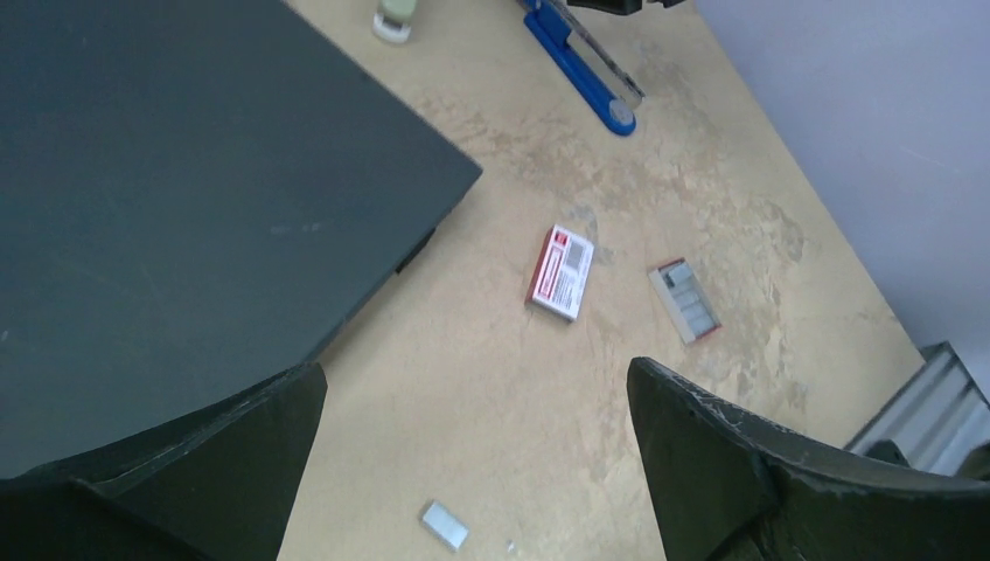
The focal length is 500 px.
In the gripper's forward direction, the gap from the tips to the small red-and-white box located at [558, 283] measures 17 centimetres.
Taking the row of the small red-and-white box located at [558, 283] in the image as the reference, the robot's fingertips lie below it.
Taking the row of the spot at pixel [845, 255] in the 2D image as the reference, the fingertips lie below it.
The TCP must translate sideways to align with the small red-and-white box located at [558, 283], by 5 centimetres to the right.
